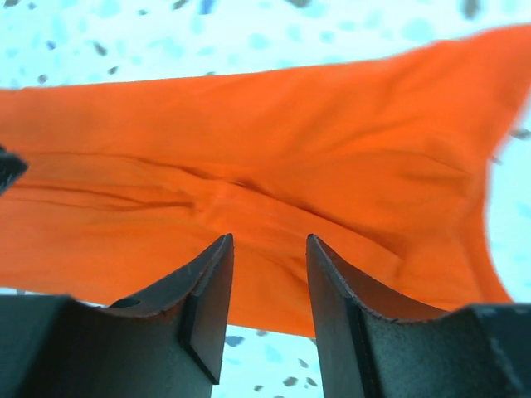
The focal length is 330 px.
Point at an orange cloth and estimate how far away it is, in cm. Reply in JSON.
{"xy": [363, 155], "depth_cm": 22.2}
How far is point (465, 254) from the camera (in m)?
0.22
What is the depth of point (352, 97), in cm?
20.9
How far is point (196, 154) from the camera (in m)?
0.26
